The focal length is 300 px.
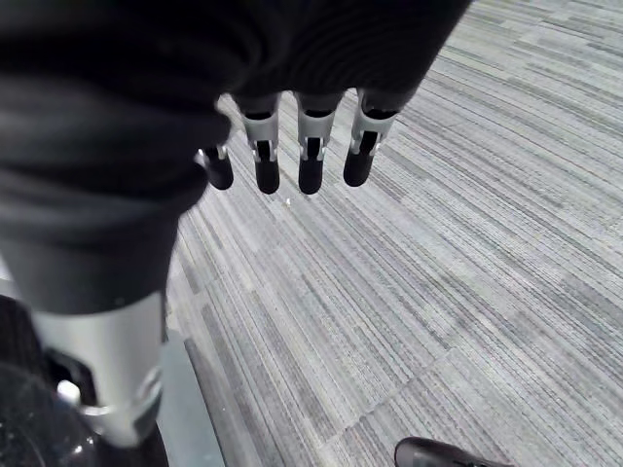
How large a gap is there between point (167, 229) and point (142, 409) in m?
0.067

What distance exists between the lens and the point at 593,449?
0.375m

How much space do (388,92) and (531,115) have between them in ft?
2.383

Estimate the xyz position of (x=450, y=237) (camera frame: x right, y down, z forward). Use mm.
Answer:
(272, -24, 568)

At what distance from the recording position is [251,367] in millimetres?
632

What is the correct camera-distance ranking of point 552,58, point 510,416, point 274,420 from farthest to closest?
point 552,58 > point 274,420 > point 510,416

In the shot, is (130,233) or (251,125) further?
(251,125)

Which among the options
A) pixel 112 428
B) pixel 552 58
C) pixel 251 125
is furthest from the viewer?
pixel 552 58

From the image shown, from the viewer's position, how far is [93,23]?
1.72 inches

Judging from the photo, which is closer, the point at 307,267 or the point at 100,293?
the point at 100,293

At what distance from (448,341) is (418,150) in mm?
427

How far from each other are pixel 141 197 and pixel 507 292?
0.563 m

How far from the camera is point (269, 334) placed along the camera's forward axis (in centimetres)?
64.9

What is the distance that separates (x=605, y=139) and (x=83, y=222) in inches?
30.28

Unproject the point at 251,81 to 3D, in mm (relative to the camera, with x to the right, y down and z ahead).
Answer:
(-12, -40, 72)

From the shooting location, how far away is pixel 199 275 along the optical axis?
0.833 m

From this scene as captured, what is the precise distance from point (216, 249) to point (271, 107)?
2.477ft

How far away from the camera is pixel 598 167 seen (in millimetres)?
514

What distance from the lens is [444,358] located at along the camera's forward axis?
0.488 meters

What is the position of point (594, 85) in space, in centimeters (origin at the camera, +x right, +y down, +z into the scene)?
(57.7, -33.1, 59.7)

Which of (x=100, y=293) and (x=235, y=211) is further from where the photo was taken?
(x=235, y=211)

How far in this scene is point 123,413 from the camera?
96 millimetres

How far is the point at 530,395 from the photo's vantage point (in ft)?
1.394
